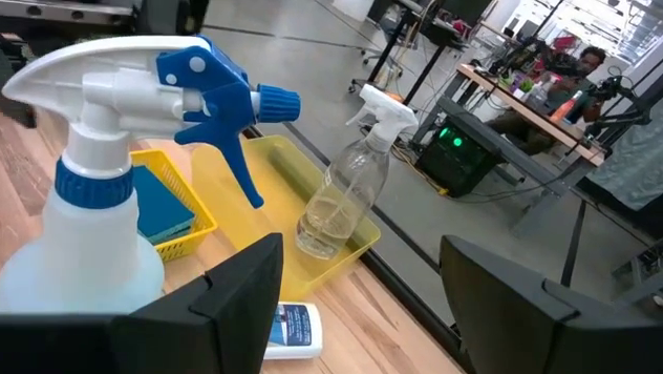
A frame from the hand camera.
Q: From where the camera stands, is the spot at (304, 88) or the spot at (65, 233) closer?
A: The spot at (65, 233).
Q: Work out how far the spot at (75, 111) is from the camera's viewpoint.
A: It's 14.9 cm away.
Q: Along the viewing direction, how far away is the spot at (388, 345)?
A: That's 46.3 cm.
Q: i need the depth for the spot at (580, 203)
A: 436.5 cm or so.
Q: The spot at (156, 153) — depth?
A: Roughly 45.5 cm.
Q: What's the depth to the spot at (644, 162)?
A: 435.6 cm from the camera.
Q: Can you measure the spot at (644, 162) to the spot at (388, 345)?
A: About 556.0 cm, straight-line.
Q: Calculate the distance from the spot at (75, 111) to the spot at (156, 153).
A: Around 32.9 cm.
